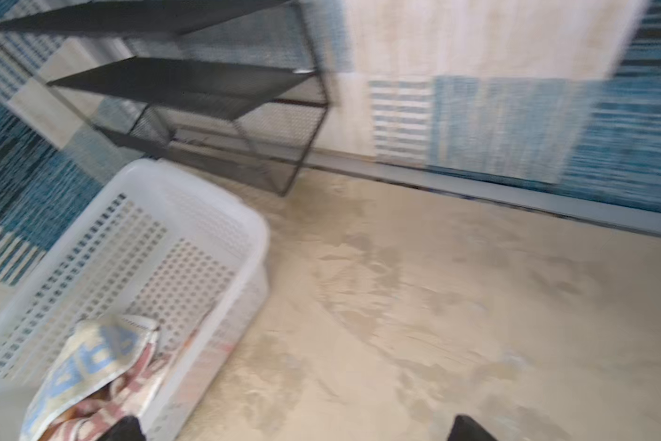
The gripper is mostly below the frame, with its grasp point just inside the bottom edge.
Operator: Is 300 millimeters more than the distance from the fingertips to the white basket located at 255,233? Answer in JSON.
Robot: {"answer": true}
